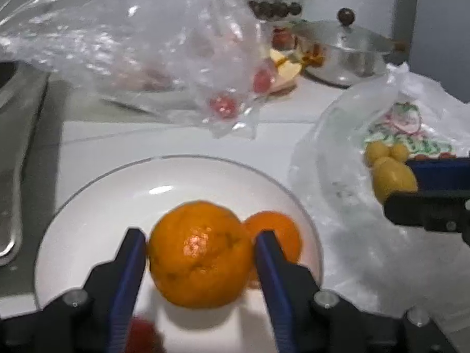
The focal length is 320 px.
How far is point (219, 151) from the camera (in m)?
0.31
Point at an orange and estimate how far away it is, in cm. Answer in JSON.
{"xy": [199, 244], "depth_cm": 11.1}
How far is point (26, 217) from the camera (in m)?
0.25
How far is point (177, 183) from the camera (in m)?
0.25
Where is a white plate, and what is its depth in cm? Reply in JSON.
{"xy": [216, 347], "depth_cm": 15.4}
